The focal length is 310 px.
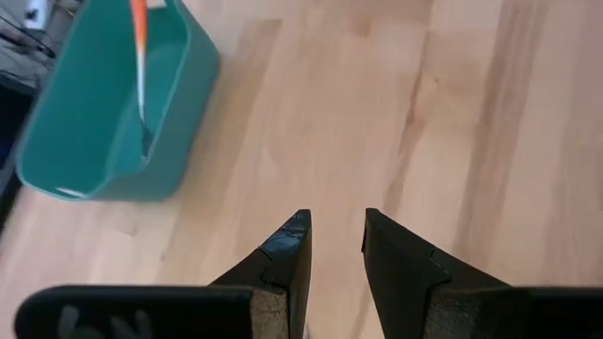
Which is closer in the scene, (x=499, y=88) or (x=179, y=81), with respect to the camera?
(x=499, y=88)

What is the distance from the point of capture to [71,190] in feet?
0.943

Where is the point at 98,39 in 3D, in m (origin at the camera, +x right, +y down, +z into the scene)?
(-0.221, -0.144, 0.326)

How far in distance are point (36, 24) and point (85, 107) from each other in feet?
9.382

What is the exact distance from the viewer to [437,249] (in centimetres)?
7.3

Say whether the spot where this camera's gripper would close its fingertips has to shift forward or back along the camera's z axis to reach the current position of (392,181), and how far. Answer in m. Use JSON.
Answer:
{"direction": "forward", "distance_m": 0.109}

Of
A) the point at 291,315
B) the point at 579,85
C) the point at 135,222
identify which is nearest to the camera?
the point at 291,315

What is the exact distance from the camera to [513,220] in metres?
0.182

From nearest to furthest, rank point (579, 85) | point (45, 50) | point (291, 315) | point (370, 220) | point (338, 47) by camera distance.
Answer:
1. point (291, 315)
2. point (370, 220)
3. point (579, 85)
4. point (338, 47)
5. point (45, 50)

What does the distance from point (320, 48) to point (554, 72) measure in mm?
173

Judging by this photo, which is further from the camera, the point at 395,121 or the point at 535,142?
the point at 395,121

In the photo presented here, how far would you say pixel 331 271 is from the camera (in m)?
0.219

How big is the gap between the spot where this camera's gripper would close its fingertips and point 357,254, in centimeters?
11.5

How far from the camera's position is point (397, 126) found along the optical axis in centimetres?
22.7

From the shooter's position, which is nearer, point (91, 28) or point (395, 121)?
point (395, 121)

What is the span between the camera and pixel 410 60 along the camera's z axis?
0.236 metres

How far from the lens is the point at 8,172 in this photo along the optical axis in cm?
41.7

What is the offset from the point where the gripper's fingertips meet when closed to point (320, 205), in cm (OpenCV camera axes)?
(0.3, 0.6, 12.6)

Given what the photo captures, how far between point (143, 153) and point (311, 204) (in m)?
0.210

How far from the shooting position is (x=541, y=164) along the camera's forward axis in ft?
0.603

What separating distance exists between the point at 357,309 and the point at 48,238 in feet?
1.250

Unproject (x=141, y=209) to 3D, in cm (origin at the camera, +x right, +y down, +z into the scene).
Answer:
(-16.7, 3.8, 31.4)

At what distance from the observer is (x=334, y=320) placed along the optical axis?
0.209 m

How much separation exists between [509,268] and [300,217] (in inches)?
5.98

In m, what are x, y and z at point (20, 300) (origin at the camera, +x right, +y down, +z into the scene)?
(-0.332, 0.150, 0.354)

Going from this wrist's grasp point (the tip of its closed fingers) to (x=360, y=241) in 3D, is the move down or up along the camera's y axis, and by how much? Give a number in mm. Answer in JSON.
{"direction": "down", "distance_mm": 30}

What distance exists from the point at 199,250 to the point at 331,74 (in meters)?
0.193
